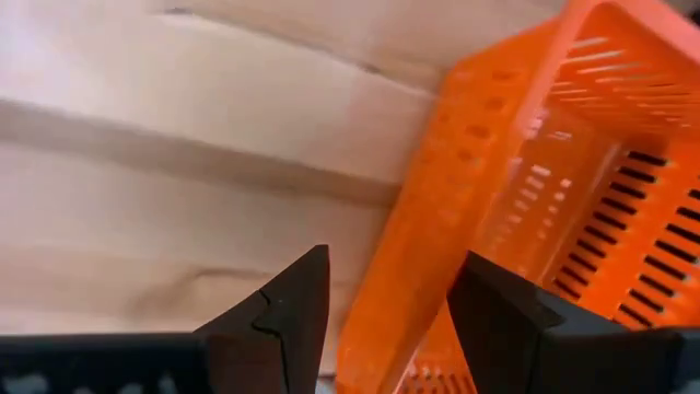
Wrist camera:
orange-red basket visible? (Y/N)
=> Y.
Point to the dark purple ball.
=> Dark purple ball not visible.
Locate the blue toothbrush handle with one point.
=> No blue toothbrush handle in view.
